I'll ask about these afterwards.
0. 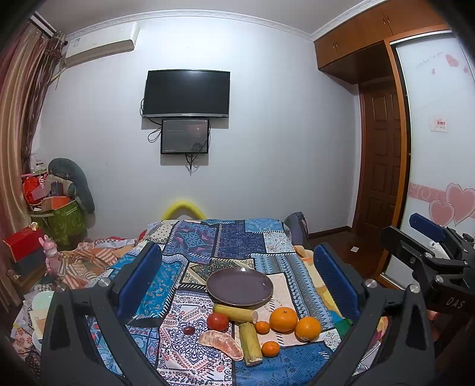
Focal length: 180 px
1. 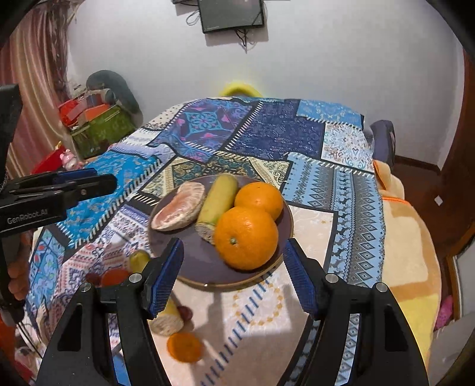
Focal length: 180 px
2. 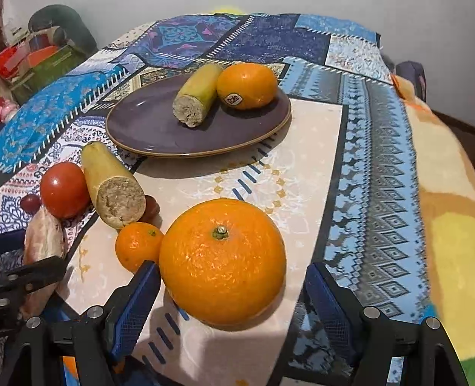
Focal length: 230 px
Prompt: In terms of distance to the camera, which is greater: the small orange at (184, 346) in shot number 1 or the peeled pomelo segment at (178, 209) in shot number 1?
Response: The peeled pomelo segment

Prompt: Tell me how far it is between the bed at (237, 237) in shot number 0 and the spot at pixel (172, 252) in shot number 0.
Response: 0.30 metres

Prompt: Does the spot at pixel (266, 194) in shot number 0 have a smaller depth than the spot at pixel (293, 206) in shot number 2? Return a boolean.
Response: False

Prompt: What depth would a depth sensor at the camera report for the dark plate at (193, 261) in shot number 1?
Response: 0.20 metres

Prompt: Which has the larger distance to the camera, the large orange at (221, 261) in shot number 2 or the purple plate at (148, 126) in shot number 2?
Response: The purple plate

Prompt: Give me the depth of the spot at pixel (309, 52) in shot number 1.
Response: 0.81 metres

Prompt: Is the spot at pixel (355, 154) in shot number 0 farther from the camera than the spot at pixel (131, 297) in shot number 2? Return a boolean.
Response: True

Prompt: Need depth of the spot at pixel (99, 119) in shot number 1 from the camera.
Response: 1.05 metres

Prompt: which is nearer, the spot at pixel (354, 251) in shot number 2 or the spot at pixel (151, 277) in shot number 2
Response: The spot at pixel (151, 277) in shot number 2

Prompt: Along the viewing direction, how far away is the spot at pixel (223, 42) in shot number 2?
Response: 0.41 metres

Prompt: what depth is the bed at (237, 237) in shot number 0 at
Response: 0.80 metres

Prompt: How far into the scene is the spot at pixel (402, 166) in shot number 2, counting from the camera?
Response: 0.18 metres

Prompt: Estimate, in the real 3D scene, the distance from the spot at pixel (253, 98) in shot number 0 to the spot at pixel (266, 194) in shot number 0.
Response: 0.92 metres

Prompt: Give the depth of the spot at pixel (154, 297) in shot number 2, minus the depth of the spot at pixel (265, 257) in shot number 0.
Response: -0.58 metres

